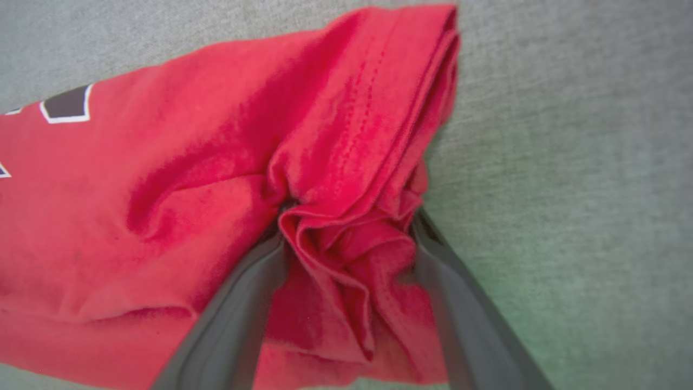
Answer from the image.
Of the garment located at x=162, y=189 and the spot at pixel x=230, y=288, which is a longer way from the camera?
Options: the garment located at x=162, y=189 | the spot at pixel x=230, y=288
the garment located at x=162, y=189
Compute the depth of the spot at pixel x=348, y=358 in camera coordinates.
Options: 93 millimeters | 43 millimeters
93 millimeters
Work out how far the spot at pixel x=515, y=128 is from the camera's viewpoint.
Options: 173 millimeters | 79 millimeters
79 millimeters
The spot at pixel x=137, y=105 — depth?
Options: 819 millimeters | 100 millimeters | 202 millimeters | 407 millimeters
100 millimeters
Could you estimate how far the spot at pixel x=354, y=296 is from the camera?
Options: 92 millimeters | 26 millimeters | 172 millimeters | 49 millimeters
92 millimeters
